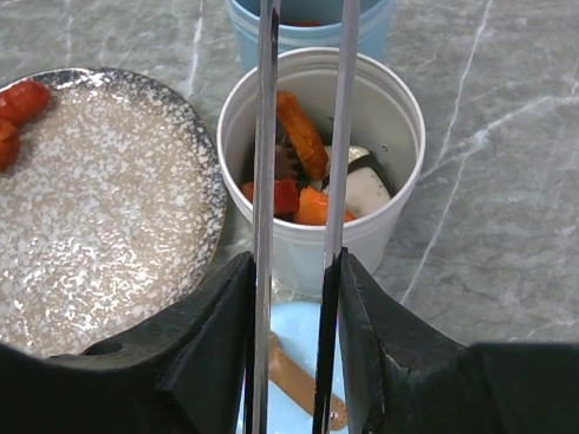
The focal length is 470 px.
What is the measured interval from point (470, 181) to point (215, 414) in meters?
0.337

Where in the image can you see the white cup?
(321, 235)

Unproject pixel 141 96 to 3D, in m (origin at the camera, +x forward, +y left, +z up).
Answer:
(0.410, 0.130, 0.106)

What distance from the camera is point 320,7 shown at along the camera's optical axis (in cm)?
35.8

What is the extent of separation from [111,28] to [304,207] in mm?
319

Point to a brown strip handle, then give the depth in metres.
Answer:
(299,380), 0.298 metres

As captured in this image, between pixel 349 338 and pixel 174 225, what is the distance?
28.6 cm

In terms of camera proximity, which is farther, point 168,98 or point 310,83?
point 168,98

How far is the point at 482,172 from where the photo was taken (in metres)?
0.382

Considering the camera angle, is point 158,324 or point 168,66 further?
point 168,66

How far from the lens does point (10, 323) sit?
0.350 meters

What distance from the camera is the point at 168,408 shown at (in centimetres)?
6.7

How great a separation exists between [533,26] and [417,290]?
291mm

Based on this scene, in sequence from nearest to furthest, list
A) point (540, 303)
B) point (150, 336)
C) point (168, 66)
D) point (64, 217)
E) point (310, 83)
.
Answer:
point (150, 336) < point (310, 83) < point (540, 303) < point (64, 217) < point (168, 66)

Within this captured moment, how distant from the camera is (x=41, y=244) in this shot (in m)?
0.372

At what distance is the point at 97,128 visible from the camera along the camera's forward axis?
407 mm

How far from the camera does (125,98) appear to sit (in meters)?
0.413

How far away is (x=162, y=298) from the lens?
0.347m

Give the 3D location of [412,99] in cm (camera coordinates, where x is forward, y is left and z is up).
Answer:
(23.3, -6.3, 6.0)
